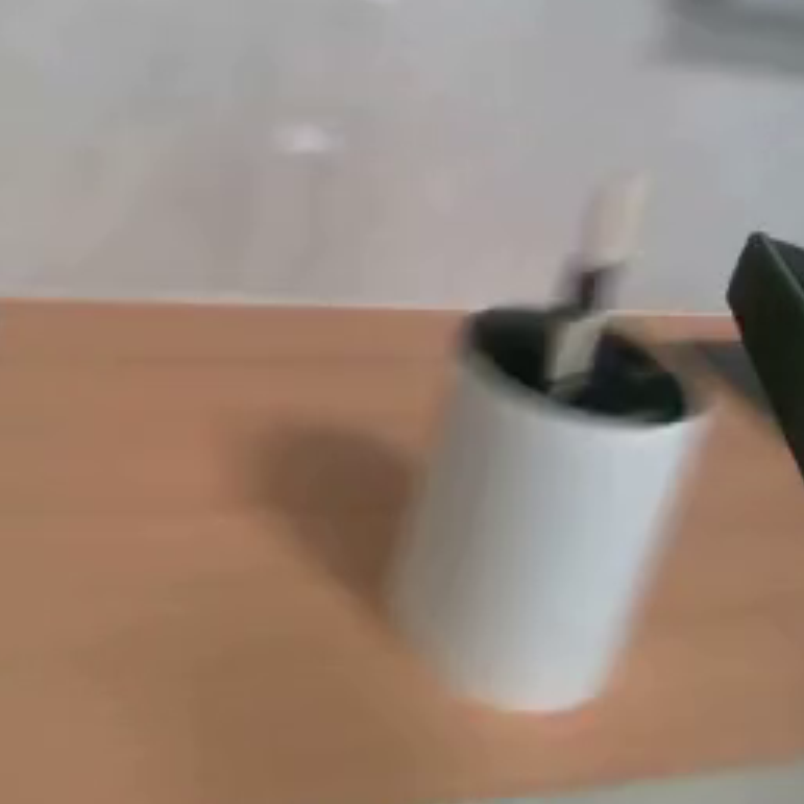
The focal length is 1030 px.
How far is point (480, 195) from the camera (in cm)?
109.3
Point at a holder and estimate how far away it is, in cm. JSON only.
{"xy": [545, 530], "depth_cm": 55.5}
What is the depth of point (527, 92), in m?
1.048
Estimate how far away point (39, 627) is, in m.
0.591
